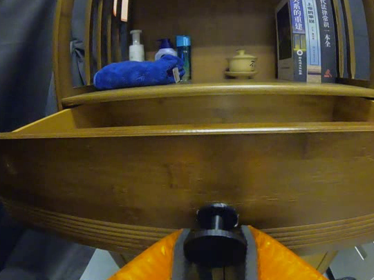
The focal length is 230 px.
the pump bottle seen at [136, 46]–the blue can seen at [183, 55] distance	14.6 cm
pixel [287, 20] camera range	41.3 cm
depth offset the blue can seen at [183, 55] relative to the wooden drawer seen at [224, 176]	43.7 cm
more distant of pixel [142, 90] / pixel [157, 226]	pixel [142, 90]
the countertop seen at [220, 90] camera distance	30.4 cm
camera depth of pixel [130, 192]	16.2 cm
